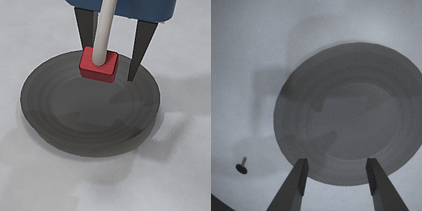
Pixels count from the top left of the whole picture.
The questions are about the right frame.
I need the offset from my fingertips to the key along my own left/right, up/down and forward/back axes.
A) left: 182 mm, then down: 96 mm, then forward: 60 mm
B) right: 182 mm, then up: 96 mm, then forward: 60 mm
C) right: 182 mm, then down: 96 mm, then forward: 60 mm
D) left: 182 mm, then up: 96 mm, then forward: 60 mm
A) left: 182 mm, then down: 96 mm, then forward: 60 mm
